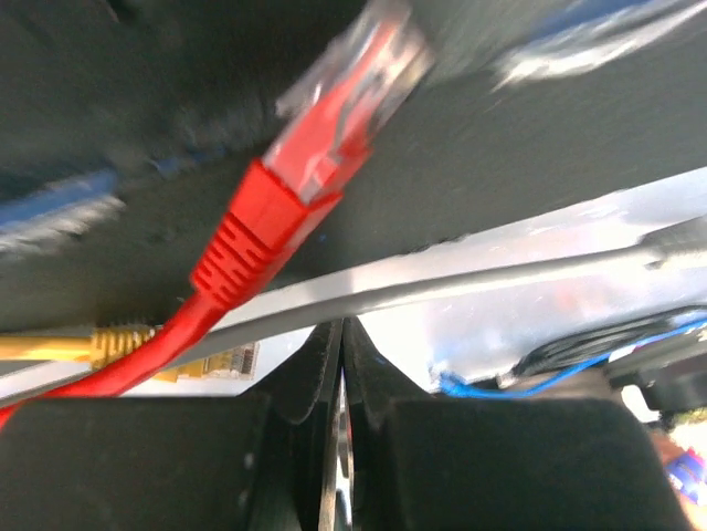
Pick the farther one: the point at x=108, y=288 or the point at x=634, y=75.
Of the two, the point at x=108, y=288 and the point at x=634, y=75, the farther is the point at x=108, y=288.
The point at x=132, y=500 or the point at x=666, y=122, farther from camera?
Comparing the point at x=666, y=122 and the point at x=132, y=500, the more distant object is the point at x=666, y=122.
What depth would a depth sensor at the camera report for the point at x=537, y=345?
From where the picture was taken, the point at x=537, y=345 is about 33.6 centimeters away.
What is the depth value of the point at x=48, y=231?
From where the picture was taken, the point at x=48, y=231 is about 7.3 centimeters away.
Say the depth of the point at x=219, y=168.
The point at x=219, y=168 appears at a camera distance of 6.8 centimeters.
